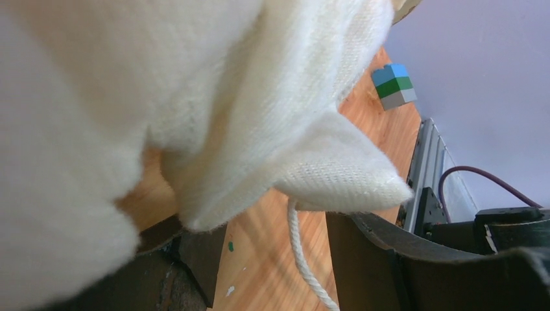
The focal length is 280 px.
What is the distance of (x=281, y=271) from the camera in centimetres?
19.6

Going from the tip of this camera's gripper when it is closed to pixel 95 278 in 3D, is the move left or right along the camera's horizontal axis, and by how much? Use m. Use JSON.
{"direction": "left", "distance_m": 0.028}

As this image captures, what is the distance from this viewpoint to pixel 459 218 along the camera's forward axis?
529mm

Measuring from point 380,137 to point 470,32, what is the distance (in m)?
0.284

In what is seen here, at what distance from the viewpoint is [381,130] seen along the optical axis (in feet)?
1.264

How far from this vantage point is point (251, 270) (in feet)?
0.589

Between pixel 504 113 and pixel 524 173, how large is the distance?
14.7 centimetres

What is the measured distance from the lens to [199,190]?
65 millimetres

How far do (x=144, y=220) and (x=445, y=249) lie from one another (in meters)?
0.133

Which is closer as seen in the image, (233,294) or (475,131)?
(233,294)

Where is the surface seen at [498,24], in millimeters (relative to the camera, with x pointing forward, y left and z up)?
(451, -356, 218)

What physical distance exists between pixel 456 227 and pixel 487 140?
320mm

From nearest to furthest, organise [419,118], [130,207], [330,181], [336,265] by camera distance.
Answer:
[330,181], [336,265], [130,207], [419,118]

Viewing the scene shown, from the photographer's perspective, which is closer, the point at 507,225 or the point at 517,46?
the point at 507,225

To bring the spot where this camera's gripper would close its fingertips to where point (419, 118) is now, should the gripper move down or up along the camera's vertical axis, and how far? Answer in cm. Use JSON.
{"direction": "up", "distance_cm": 9.1}

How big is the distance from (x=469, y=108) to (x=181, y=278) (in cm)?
62.8

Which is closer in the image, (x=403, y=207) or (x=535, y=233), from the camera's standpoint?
(x=535, y=233)

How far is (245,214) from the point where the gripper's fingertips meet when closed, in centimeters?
4.9

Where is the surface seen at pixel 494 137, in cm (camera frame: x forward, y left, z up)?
(55.3, -42.8, 4.1)

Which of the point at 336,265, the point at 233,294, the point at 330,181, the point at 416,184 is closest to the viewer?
the point at 330,181

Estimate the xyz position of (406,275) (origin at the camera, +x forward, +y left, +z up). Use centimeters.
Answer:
(5.5, -2.5, -2.3)

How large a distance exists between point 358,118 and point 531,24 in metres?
0.349

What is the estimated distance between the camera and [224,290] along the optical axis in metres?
0.163

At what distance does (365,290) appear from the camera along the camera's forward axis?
0.079 meters

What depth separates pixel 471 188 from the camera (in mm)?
630

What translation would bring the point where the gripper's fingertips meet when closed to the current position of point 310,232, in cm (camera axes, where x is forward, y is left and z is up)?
(7.8, -2.6, -4.3)

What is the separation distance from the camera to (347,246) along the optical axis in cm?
9.8
